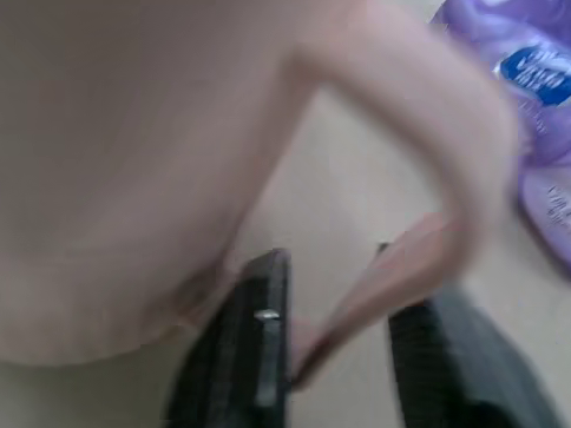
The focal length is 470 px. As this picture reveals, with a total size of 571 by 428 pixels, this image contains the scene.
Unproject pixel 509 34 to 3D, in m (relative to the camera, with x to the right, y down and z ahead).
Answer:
(0.086, -0.069, 0.177)

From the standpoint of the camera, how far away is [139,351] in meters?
0.090

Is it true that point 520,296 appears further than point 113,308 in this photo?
Yes

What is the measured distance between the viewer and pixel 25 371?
3.44 inches

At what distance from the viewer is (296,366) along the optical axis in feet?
0.263

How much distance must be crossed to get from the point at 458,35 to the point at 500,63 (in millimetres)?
22

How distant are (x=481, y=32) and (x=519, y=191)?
0.064m

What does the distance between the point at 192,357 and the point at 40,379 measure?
4.1cm

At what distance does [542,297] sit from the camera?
0.506 feet

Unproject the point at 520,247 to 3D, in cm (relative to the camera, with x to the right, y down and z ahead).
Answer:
(8.4, 1.2, 16.4)

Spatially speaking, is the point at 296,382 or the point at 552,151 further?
the point at 552,151

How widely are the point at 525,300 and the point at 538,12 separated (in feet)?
0.376

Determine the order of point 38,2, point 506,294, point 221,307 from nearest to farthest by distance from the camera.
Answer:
point 38,2 < point 221,307 < point 506,294

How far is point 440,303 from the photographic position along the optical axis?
0.072 meters

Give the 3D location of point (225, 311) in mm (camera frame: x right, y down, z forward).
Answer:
(-9, 15, 72)

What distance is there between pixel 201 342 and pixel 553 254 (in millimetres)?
146

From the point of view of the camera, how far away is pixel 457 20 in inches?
7.32

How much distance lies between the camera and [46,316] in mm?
83

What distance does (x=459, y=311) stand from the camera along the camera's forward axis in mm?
71

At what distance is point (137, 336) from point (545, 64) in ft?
0.545

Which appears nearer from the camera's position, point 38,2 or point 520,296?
point 38,2

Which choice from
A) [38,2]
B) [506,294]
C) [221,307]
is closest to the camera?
[38,2]

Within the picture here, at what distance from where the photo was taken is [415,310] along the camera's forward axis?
74 mm
